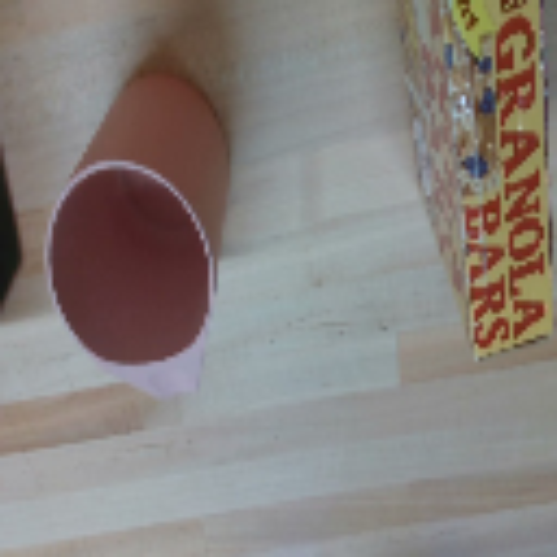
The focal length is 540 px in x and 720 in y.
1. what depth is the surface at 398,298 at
About 14.9 in
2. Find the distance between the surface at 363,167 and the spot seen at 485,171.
About 5.3 in
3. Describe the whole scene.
A hollow, reddish-pink cylinder with a pale rim, like a cup or tube, is on the left with its open end facing the camera. At the right edge is a partly visible yellow granola bar box, and a dark object just shows at the left edge. They are on a pale surface with a plank pattern.
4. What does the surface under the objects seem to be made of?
Light wood, or a wood-look material
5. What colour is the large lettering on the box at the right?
Red on a yellow background
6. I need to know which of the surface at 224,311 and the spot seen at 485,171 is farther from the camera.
The surface at 224,311
